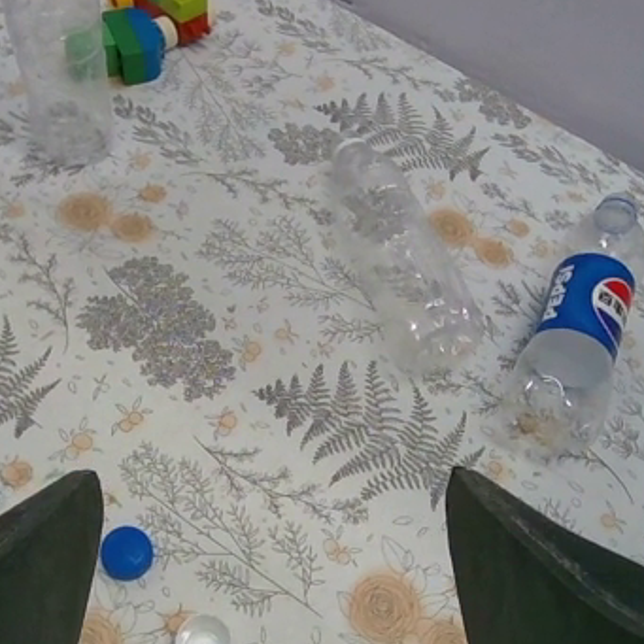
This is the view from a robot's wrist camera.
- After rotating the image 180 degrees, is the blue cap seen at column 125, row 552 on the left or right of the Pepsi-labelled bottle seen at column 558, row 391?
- Right.
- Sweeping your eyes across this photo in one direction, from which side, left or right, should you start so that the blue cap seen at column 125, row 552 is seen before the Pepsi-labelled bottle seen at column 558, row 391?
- Left.
